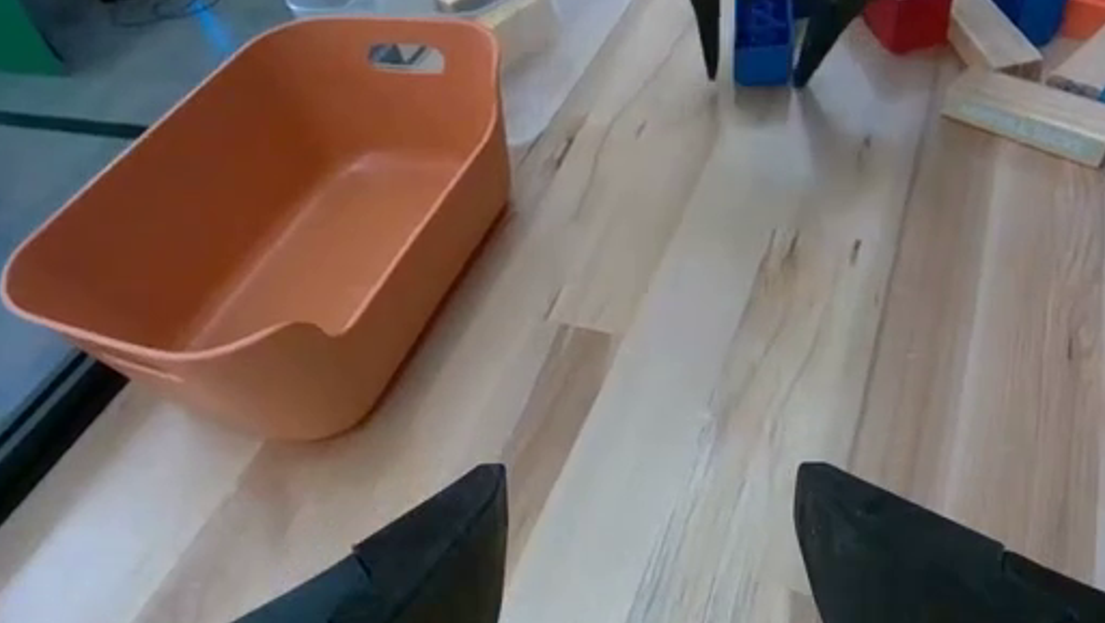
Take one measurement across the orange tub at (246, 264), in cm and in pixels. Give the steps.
Real span: about 15.5 cm
Edge pixels: (166, 116), (442, 296)
Apparent span = sqrt((442 - 166)^2 + (296 - 116)^2) = 330 px
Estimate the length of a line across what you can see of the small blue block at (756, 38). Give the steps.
Real span: about 2.9 cm
Edge pixels: (735, 38), (791, 38)
Apparent span = 791 - 735 = 56 px
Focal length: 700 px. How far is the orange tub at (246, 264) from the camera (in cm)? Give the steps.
Depth = focal length * real span / apparent span = 700 * 15.5 / 330 = 32.9 cm
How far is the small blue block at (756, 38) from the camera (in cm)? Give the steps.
Depth = focal length * real span / apparent span = 700 * 2.9 / 56 = 36.2 cm
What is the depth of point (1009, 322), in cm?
26.9
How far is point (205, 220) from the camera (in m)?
0.343
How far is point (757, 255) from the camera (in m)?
0.313
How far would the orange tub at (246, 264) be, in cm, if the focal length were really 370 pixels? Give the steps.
Depth = focal length * real span / apparent span = 370 * 15.5 / 330 = 17.4 cm
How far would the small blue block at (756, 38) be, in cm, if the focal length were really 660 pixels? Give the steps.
Depth = focal length * real span / apparent span = 660 * 2.9 / 56 = 34.2 cm
